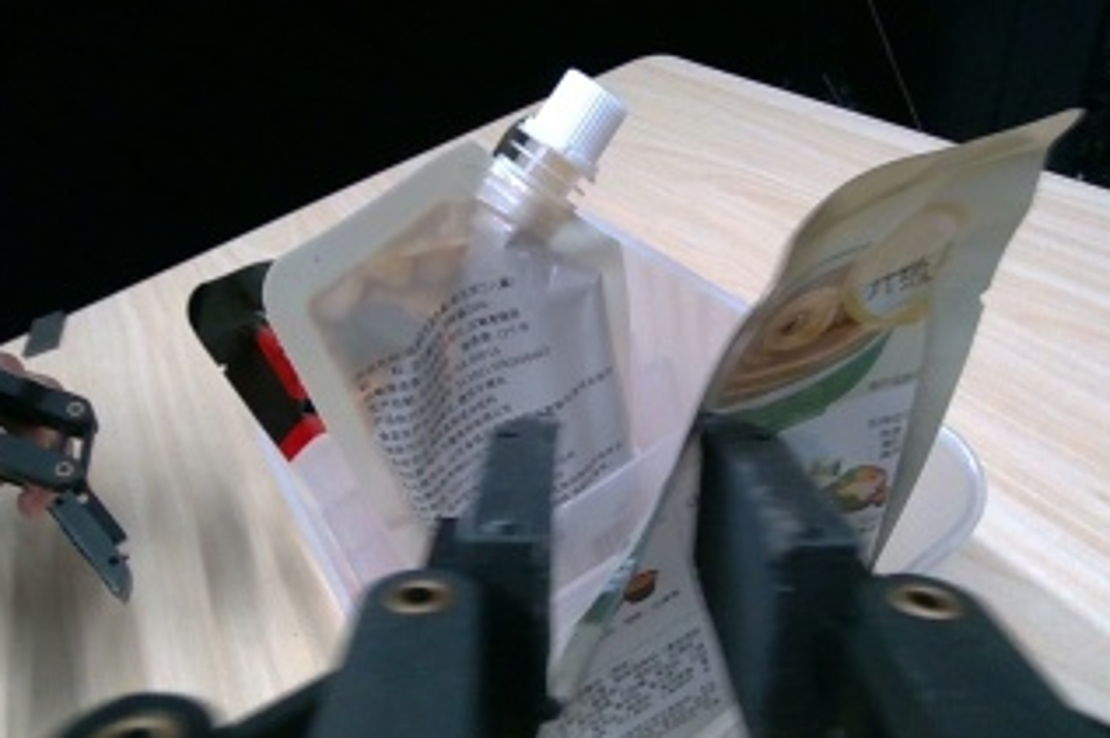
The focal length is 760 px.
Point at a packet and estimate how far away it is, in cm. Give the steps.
Pixel: (446, 313)
Edges: (323, 422), (620, 256)
Apparent span = √((620 − 323)² + (422 − 256)²) = 340 px
Physical span ≈ 8.7 cm
Depth = focal length × physical span / apparent span = 760 × 8.7 / 340 = 19.4 cm
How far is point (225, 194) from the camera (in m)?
0.942
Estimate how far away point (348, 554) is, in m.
0.250
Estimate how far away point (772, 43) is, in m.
1.329
